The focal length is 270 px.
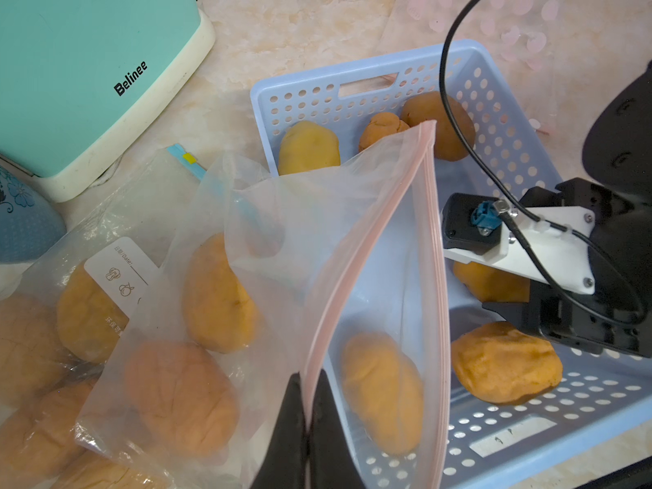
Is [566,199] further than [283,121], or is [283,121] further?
[283,121]

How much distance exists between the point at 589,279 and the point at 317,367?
0.622 feet

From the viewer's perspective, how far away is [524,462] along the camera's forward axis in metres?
0.199

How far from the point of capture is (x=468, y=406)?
0.270m

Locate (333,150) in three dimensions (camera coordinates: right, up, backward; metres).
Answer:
(0.007, 0.092, -0.284)

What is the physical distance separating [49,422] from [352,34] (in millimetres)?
504

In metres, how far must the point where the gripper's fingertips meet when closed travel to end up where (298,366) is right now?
0.019

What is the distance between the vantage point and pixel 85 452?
0.179 meters

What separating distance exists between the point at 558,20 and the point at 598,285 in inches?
19.34

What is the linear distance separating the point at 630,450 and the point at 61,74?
60.7 cm

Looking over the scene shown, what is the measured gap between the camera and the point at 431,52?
0.288 meters

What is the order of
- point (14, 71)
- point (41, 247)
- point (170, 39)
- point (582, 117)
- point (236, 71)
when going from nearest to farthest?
1. point (14, 71)
2. point (41, 247)
3. point (170, 39)
4. point (236, 71)
5. point (582, 117)

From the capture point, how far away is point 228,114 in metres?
0.326

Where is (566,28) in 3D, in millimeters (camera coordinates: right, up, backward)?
(376, 320, -451)

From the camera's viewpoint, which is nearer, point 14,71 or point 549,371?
point 14,71

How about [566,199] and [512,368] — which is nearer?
[566,199]

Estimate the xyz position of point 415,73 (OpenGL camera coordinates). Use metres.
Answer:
(0.096, 0.174, -0.301)

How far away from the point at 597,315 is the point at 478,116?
22.7 cm

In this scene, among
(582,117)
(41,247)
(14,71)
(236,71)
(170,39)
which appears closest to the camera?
(14,71)

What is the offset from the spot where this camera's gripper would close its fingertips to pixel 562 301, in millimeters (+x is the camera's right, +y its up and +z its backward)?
(164, 12, -100)

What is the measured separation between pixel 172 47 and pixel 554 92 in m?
0.511

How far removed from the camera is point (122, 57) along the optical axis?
0.782 ft

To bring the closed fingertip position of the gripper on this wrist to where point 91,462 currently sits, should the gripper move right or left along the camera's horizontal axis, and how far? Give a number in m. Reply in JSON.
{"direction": "left", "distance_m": 0.150}

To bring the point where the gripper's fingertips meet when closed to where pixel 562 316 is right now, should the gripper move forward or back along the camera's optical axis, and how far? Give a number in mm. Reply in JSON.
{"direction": "forward", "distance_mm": 92}

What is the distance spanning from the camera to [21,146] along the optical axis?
0.205 metres

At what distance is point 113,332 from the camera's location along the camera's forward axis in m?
0.203

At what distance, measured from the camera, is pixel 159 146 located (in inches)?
11.88
